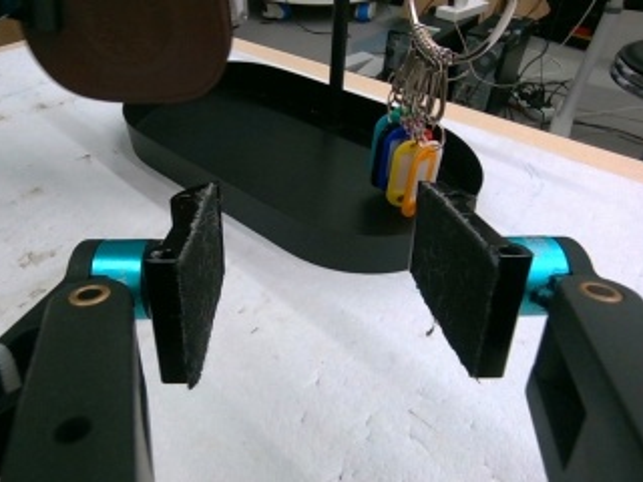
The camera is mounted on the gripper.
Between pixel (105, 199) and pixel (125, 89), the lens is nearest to pixel (125, 89).
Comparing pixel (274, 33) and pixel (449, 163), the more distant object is pixel (274, 33).
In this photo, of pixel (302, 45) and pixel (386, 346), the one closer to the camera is pixel (386, 346).
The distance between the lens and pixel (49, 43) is 21.1 cm.
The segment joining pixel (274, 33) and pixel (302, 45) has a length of 26.0 cm.
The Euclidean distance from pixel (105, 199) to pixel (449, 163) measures 24.8 cm.
